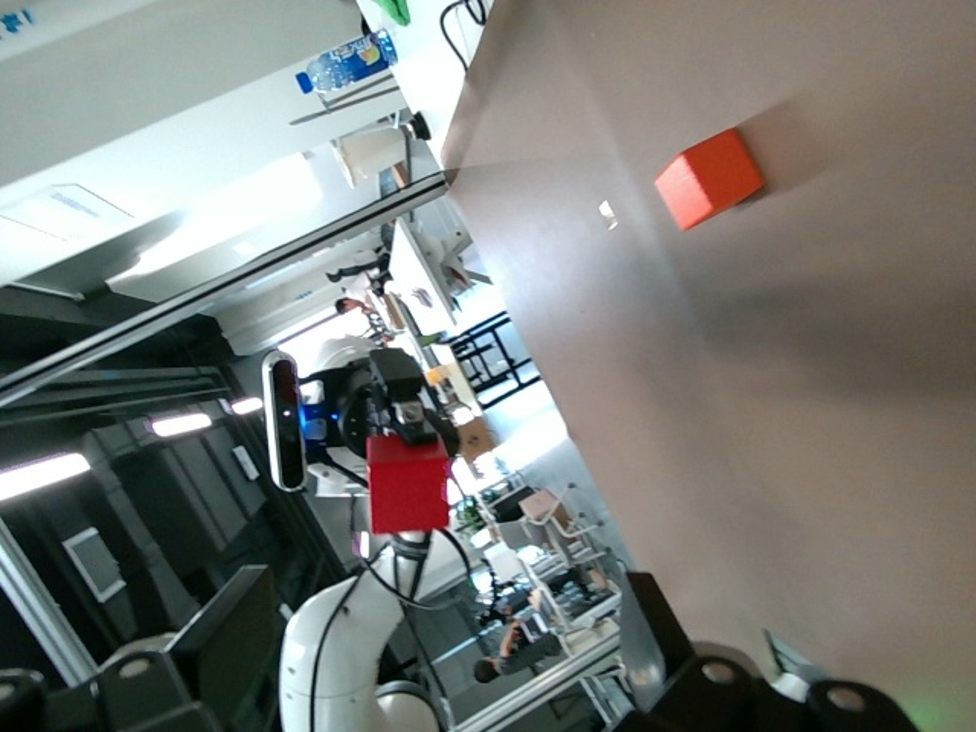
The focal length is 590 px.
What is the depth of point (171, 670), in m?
0.108
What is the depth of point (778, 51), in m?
0.365
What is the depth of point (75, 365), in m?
1.171
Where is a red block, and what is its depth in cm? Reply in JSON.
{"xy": [712, 176], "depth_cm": 42.5}
